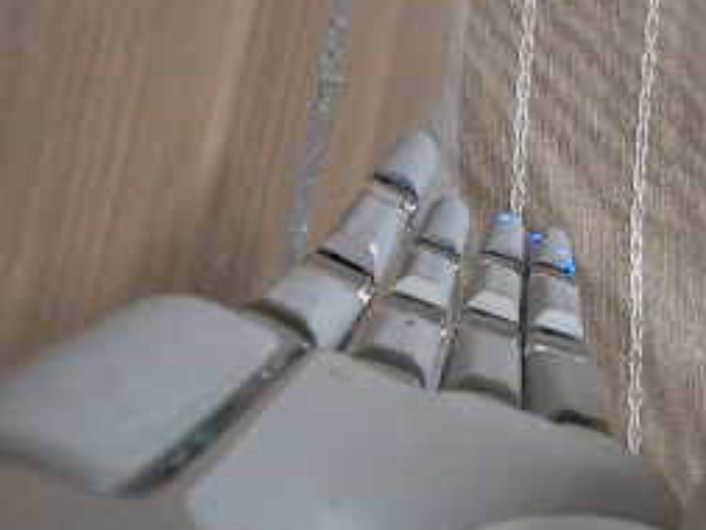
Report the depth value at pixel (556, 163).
Its depth is about 51.2 centimeters.
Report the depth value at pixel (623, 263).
Its depth is about 49.7 centimeters.
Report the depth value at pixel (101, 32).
Its depth is about 15.7 centimeters.
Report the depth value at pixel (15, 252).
Its depth is about 15.1 centimeters.
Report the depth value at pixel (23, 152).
Its depth is about 14.6 centimeters.
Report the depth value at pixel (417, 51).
Its depth is about 43.0 centimeters.
